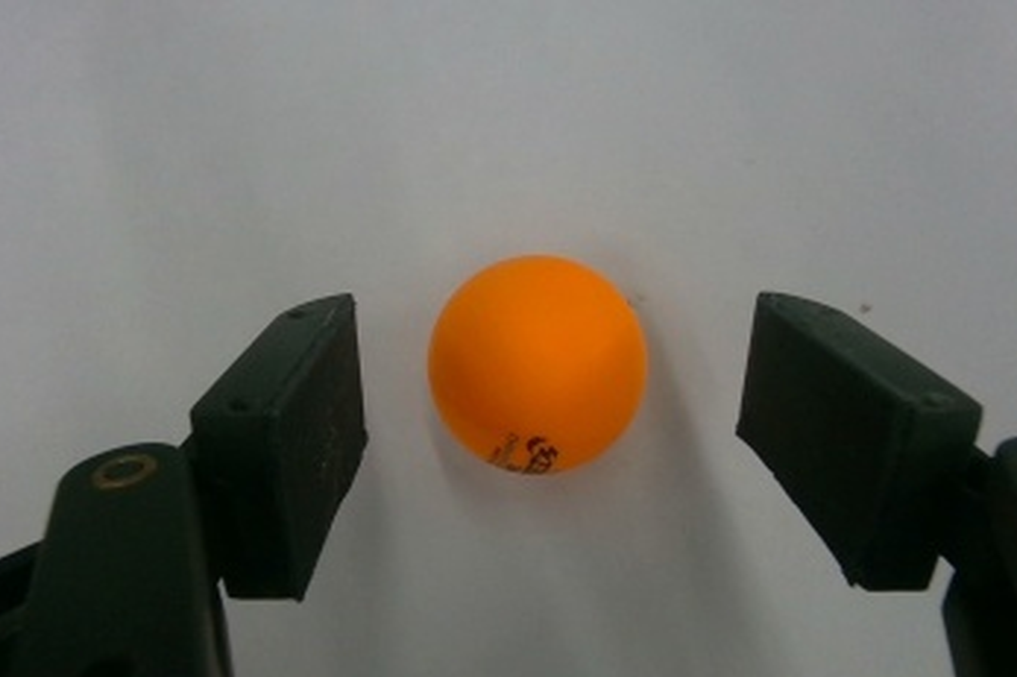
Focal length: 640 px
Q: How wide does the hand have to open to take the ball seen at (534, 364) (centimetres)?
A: About 3.8 cm.
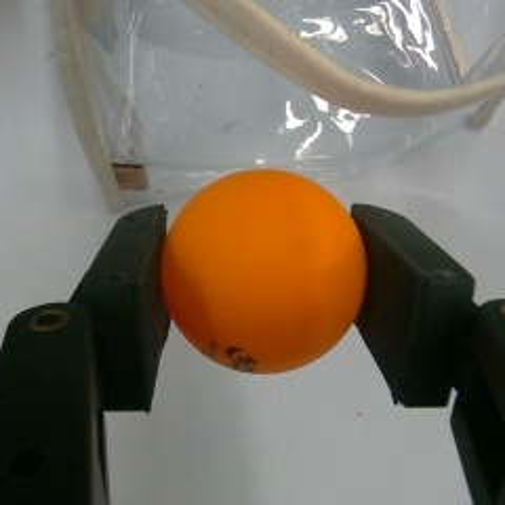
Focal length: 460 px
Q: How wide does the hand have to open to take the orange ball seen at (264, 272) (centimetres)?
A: About 4.2 cm.
